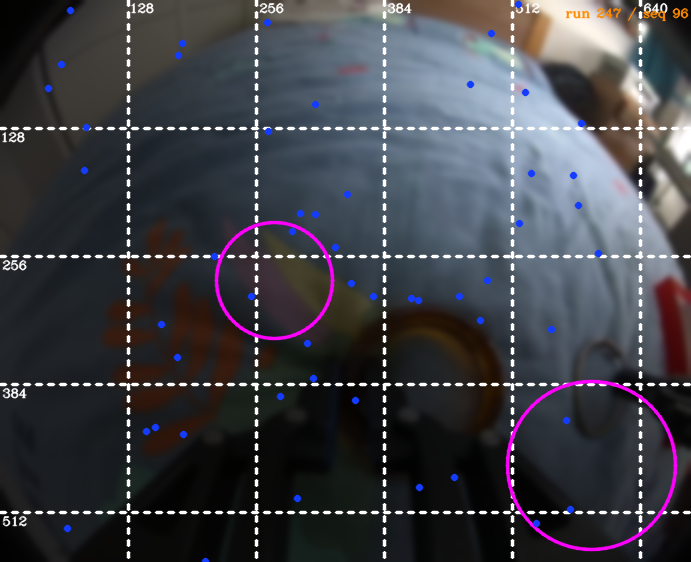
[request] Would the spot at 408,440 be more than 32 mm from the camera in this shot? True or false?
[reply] true
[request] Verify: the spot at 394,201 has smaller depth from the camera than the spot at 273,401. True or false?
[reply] false
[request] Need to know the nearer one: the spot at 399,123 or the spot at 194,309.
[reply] the spot at 194,309
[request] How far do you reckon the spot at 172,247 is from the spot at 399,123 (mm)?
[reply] roughly 200 mm
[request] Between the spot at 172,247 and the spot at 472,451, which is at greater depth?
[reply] the spot at 172,247
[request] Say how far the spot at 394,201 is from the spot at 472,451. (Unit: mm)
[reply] roughly 133 mm
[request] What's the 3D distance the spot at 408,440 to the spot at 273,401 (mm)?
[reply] roughly 58 mm
